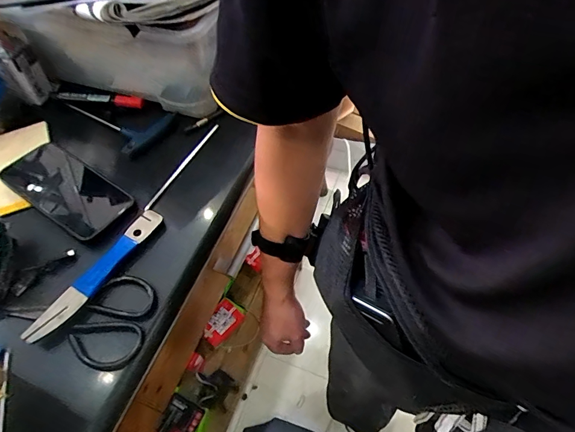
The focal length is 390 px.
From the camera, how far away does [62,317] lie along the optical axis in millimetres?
386

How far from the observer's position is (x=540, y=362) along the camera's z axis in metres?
0.232

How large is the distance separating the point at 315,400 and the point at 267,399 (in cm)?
14.2

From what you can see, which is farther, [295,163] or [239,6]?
[295,163]

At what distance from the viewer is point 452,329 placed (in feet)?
0.863

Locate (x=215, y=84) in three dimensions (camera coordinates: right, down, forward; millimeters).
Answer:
(-63, -114, 341)

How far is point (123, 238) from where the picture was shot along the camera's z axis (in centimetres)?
43.2

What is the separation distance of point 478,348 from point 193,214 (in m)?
0.338

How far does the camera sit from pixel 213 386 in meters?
1.046

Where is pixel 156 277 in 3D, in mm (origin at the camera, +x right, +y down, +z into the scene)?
(-142, 67, 423)

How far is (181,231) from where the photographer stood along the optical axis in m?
0.456

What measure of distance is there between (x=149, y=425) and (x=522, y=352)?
1.506 ft

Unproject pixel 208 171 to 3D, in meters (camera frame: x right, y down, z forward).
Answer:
(-0.104, -0.059, 0.516)

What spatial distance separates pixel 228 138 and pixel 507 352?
1.348 ft

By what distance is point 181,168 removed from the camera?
502 mm

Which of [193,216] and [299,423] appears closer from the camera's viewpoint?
[193,216]

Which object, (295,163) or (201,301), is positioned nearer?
(295,163)

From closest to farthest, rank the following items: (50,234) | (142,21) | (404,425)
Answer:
(142,21) → (50,234) → (404,425)

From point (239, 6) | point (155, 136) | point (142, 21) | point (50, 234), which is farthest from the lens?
point (155, 136)

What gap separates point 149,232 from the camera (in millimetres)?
444

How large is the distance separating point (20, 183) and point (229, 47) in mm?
643

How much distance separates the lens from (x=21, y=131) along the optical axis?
54.1 centimetres

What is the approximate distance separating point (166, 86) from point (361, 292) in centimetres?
38.4
